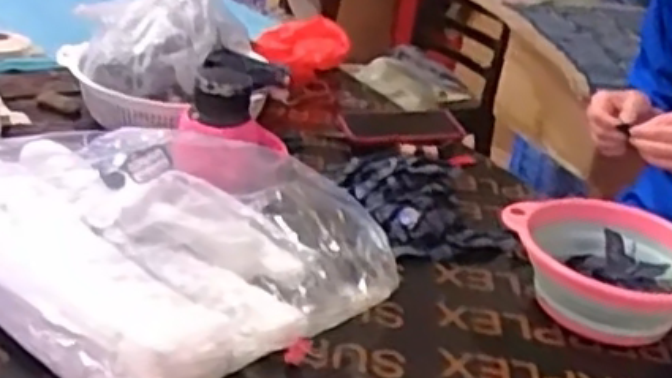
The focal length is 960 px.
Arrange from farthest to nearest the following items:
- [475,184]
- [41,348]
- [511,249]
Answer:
[475,184] → [511,249] → [41,348]

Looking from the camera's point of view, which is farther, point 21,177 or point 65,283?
point 21,177

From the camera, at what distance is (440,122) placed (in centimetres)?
127.0

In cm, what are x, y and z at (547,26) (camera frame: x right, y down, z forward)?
(37.4, -28.8, 168.3)

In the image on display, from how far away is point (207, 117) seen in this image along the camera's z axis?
1043 mm

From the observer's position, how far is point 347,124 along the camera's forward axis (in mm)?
1306

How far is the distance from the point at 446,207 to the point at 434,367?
9.97 inches

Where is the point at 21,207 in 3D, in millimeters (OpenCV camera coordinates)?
(-291, 17, 880)

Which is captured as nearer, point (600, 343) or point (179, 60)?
point (600, 343)

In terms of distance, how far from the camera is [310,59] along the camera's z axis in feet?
4.57

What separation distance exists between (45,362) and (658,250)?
617mm

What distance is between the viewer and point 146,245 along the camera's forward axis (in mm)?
867

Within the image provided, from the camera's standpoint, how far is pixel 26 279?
798 millimetres

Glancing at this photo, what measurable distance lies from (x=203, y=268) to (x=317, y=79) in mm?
657

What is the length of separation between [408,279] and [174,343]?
32.9cm

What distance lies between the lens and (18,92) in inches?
51.18

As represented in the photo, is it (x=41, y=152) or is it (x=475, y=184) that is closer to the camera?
(x=41, y=152)

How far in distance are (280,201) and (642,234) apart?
1.238 feet

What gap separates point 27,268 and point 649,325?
0.58 metres

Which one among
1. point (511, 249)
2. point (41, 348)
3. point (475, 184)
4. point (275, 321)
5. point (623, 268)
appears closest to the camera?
point (41, 348)

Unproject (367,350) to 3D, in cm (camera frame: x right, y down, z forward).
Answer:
(2.8, 14.3, 86.3)

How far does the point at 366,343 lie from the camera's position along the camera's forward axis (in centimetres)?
89.2

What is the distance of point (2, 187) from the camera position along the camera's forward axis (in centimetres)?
90.4
